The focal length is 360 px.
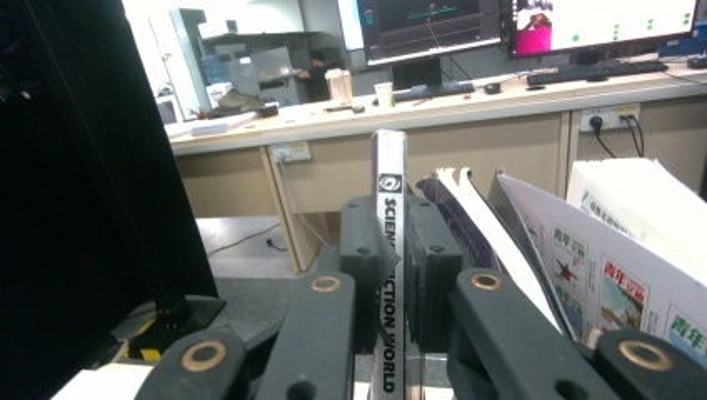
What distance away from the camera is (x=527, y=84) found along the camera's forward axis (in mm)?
1447

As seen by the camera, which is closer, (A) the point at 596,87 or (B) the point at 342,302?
(B) the point at 342,302

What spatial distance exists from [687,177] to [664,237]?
5.048 ft

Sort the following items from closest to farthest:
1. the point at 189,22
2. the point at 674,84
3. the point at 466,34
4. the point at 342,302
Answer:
the point at 342,302 → the point at 674,84 → the point at 466,34 → the point at 189,22

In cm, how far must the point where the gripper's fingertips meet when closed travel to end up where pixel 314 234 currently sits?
181.6

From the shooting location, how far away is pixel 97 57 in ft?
3.808

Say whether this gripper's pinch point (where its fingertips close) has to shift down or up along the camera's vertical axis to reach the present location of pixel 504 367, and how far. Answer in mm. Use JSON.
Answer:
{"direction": "down", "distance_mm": 17}

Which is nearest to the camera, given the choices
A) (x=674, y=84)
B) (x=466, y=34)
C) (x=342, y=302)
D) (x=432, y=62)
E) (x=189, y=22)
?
(x=342, y=302)

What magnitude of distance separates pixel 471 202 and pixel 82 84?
56.39 inches

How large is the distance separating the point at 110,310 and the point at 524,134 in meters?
1.754

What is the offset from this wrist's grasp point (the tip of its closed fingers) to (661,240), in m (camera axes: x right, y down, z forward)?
(0.109, 0.009, 0.026)

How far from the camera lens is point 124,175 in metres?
1.318

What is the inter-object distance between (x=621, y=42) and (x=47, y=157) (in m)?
2.147

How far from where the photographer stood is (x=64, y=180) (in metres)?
1.253

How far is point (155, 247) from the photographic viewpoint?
1.439 meters

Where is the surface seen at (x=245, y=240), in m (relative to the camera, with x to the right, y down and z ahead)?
(-0.676, 0.254, 2.278)

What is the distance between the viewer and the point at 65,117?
1.196m

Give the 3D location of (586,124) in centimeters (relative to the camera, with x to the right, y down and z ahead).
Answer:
(81.3, -26.7, 125.9)

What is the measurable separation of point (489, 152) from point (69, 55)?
4.832 feet

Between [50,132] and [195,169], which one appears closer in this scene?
[50,132]

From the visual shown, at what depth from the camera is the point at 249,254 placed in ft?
6.958

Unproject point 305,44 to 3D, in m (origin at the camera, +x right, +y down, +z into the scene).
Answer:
(-0.580, -1.907, 4.406)

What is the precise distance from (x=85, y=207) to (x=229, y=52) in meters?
3.734

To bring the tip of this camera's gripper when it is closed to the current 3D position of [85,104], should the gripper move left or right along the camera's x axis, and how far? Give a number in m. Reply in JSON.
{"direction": "left", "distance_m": 0.900}

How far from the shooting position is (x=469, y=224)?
0.171 m

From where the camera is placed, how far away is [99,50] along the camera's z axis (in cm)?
115.3

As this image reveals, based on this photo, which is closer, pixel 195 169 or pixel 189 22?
pixel 195 169
